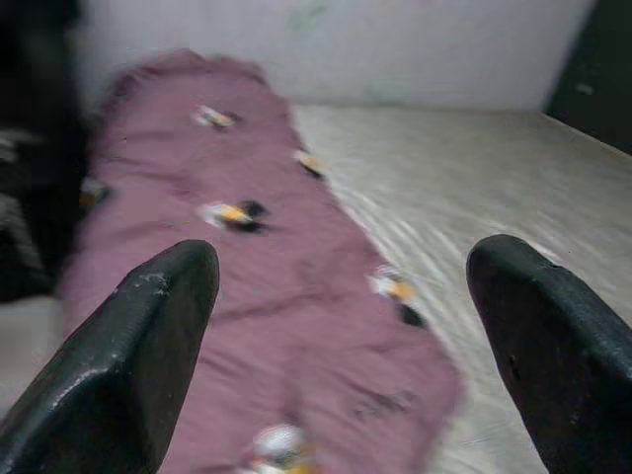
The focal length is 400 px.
Give me the depth of the blanket at pixel 226,257. Measure in meters.
0.667 metres
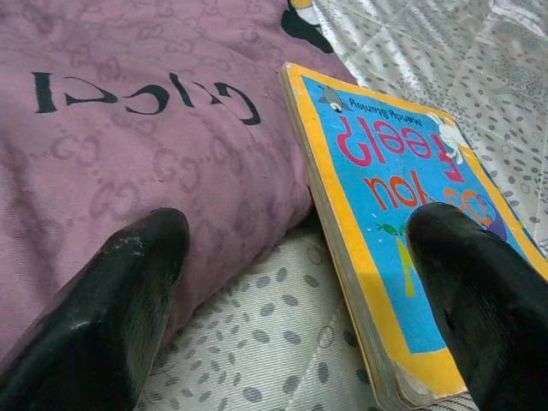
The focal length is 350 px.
Give me the depth of the book at pixel 402,205. Measure in meters.
0.186 metres
